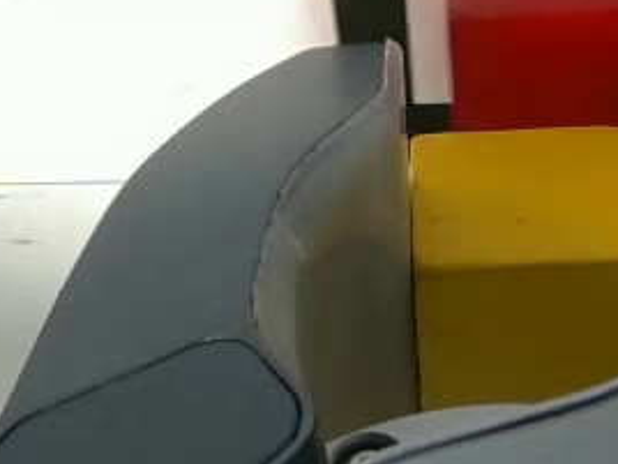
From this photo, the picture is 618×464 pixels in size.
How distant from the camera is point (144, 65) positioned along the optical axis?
0.233 meters

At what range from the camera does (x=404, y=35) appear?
0.712 feet

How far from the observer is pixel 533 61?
0.567ft

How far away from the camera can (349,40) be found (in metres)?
0.220

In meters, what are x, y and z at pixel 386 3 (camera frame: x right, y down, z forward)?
(0.019, -0.055, 0.212)

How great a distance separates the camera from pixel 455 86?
0.588 ft

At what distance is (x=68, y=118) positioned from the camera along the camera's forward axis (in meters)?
0.247

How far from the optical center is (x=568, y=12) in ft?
0.545

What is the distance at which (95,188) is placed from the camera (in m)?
0.261

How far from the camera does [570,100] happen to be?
17.7 cm
